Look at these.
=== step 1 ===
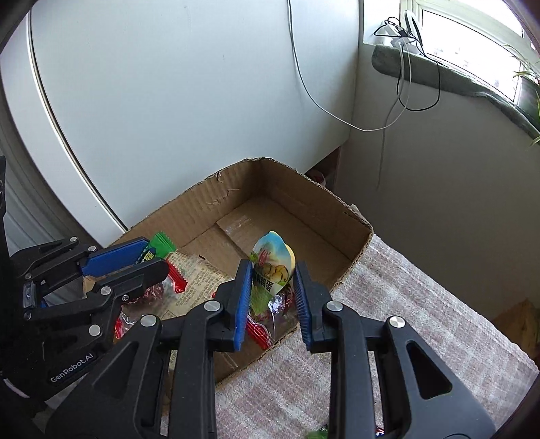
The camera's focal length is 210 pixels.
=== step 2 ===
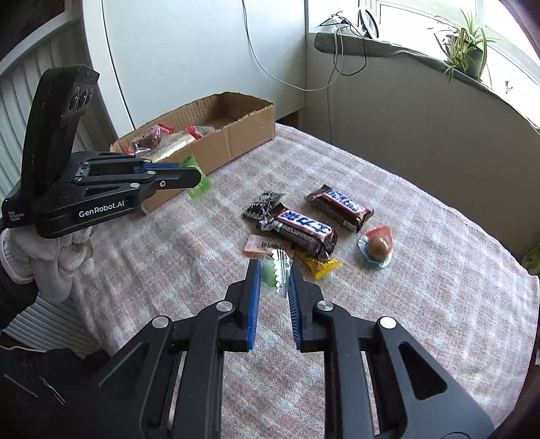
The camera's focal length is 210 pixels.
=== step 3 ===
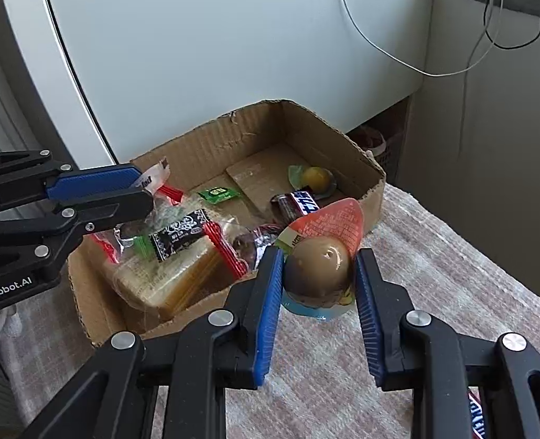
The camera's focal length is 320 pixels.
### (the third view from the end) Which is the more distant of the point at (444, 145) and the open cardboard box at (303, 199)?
the point at (444, 145)

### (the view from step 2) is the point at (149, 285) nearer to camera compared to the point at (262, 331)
no

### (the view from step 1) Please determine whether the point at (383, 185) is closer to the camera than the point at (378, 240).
no

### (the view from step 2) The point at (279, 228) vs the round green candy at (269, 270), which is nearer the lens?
the round green candy at (269, 270)

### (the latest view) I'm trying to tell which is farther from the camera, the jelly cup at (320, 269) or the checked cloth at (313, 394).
the checked cloth

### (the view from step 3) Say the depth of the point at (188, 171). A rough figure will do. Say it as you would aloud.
thirty-three centimetres

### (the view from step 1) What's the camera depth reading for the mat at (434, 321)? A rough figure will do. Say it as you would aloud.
fifteen centimetres

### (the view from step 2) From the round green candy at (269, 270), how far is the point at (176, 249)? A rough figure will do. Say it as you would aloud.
thirteen centimetres

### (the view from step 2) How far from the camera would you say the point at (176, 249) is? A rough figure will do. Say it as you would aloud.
twenty-one centimetres

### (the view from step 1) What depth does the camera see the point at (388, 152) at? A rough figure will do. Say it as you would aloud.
fifty-one centimetres

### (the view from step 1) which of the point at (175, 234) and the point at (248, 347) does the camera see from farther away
the point at (175, 234)

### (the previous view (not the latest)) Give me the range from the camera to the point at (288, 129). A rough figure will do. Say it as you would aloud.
thirty-six centimetres

